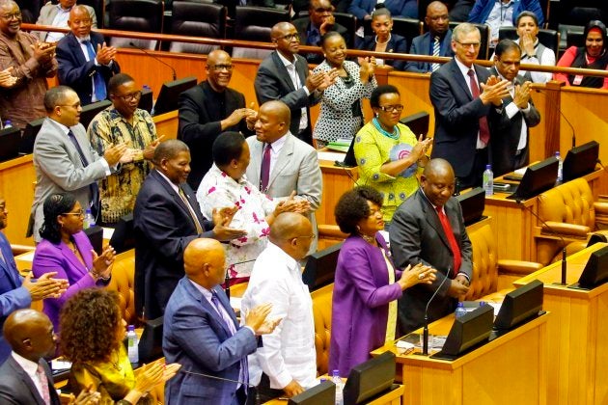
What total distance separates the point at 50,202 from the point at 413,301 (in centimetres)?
176

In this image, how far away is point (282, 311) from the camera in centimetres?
963

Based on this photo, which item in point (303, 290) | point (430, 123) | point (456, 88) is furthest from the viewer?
point (430, 123)

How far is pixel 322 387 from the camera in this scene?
29.8 ft

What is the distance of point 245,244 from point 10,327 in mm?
3510

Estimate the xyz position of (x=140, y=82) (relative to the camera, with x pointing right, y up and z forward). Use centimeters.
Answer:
(-124, 91, 1904)

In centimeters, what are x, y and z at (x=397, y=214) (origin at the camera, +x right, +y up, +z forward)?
(42, -5, 1131)

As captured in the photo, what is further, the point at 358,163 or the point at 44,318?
the point at 358,163

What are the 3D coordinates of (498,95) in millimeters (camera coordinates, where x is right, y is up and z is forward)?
(1098, 602, 14189)

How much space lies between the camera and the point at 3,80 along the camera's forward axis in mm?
14931

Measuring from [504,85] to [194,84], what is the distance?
10.1 feet

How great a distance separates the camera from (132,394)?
28.6 ft

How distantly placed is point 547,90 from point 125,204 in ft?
14.4

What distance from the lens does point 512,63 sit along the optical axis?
14.8 meters

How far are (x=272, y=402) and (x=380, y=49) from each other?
884cm

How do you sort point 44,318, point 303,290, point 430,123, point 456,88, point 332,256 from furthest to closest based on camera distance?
point 430,123, point 456,88, point 332,256, point 303,290, point 44,318

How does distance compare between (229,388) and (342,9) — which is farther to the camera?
(342,9)

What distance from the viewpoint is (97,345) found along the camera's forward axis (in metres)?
8.62

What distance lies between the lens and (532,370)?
11.3m

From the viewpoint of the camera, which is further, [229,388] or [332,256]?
[332,256]

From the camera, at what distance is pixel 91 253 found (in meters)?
11.0

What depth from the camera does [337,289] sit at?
10650 millimetres

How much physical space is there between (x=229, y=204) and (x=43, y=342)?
10.7 feet
